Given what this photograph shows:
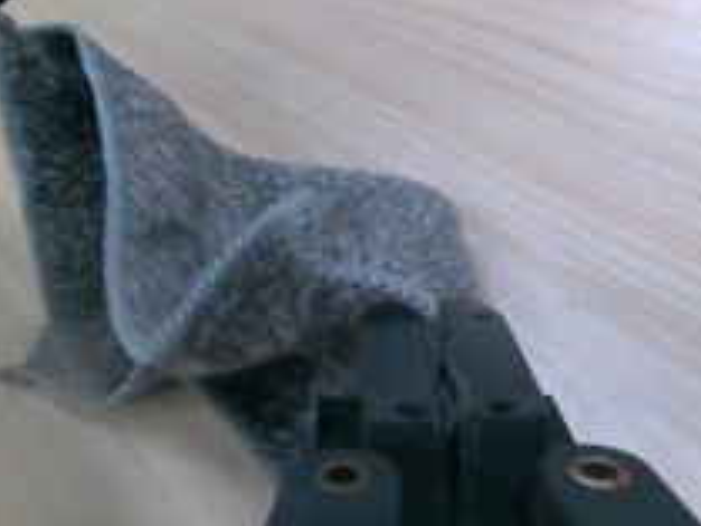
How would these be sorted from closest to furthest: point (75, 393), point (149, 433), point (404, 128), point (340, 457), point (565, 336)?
point (340, 457)
point (565, 336)
point (149, 433)
point (75, 393)
point (404, 128)

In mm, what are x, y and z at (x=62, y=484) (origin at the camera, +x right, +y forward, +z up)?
(-101, 251, -78)

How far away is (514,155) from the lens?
267mm

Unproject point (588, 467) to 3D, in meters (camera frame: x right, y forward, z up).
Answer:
(0.024, 0.071, -0.021)

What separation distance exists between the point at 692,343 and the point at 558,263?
0.049 metres

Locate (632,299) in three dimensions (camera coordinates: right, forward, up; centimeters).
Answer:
(8.3, 21.4, -1.1)

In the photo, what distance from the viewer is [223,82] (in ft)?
1.223

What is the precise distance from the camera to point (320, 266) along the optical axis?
0.144m

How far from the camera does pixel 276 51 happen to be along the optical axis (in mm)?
370

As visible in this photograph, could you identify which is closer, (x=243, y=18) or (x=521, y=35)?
(x=521, y=35)

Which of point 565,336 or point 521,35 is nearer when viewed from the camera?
point 565,336

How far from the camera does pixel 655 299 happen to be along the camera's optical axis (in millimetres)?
211

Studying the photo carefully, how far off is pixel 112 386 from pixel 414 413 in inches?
7.88

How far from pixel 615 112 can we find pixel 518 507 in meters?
0.215

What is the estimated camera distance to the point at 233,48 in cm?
38.9

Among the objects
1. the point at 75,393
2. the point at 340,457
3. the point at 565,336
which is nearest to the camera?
the point at 340,457

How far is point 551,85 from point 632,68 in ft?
0.096

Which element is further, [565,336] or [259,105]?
[259,105]

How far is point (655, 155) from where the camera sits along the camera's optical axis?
0.243 m

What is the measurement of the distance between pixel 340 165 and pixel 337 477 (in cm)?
23.7

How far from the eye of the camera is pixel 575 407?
200mm

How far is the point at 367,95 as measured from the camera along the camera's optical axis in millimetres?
321

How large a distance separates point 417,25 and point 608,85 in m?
0.103
